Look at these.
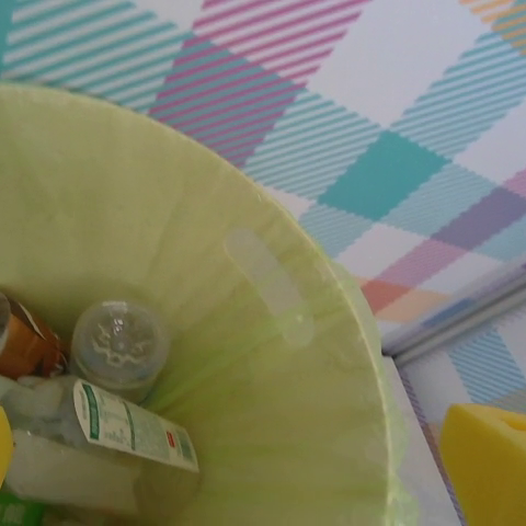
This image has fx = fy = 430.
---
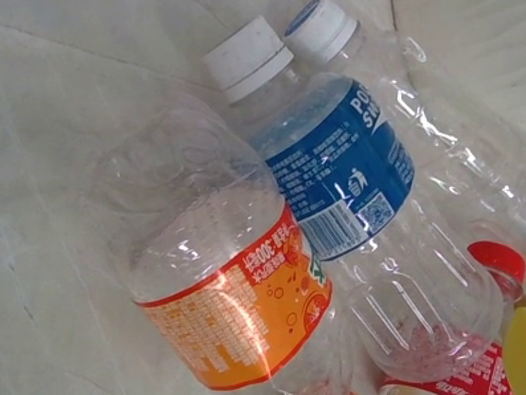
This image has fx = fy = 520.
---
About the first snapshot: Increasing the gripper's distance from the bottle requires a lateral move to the right.
